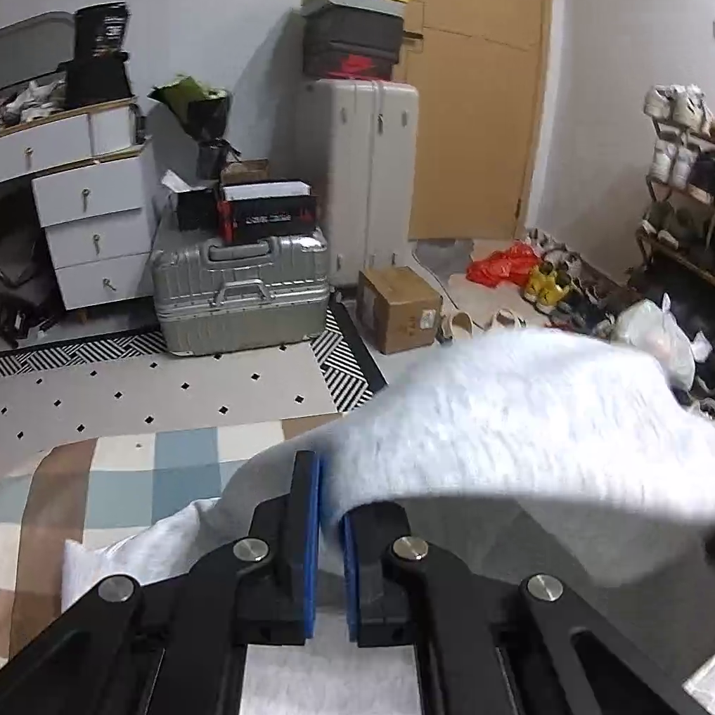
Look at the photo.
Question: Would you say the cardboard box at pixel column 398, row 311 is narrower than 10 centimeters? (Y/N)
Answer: N

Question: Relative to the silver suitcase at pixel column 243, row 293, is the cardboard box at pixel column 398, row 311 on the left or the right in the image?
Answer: right

